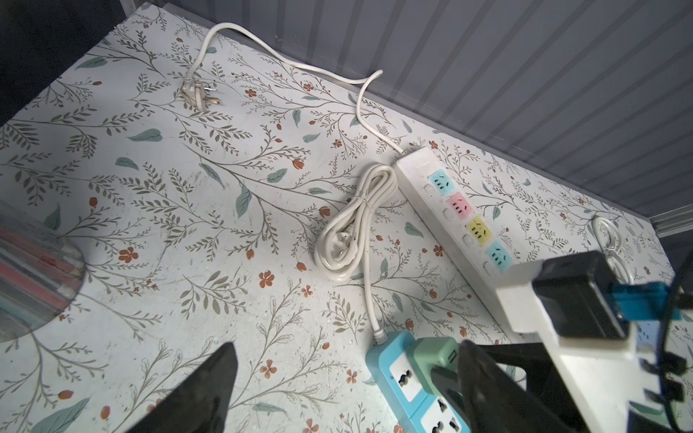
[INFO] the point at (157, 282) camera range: 23.0 centimeters
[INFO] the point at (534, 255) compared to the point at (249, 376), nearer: The point at (249, 376)
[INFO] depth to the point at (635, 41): 34.7 centimeters
